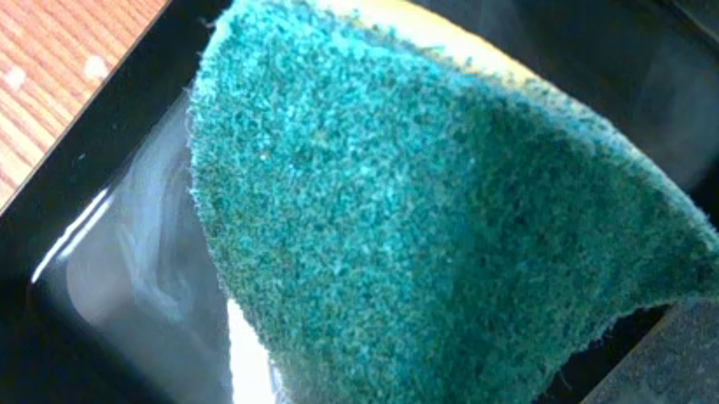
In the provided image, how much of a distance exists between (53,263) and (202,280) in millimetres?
62

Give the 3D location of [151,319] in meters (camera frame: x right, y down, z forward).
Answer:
(-0.084, 0.048, 0.235)

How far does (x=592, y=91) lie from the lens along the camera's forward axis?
8.33 inches

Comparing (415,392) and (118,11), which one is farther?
(118,11)

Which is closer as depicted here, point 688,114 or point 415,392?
point 415,392

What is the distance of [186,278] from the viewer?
0.232 m

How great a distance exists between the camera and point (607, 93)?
0.211 m

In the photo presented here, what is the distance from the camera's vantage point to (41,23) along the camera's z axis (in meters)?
0.234

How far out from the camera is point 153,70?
20.4 centimetres

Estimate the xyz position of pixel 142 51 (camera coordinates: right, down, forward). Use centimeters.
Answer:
(-7.2, -5.0, 19.2)

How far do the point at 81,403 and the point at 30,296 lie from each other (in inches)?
1.94

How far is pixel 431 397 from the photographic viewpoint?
0.204 ft

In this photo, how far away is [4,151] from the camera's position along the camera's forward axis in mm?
239

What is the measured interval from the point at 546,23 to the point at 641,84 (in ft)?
0.140

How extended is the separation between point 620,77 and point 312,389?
191 millimetres

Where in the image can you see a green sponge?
(434,238)

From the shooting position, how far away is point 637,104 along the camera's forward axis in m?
0.210

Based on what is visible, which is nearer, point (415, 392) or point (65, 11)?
point (415, 392)
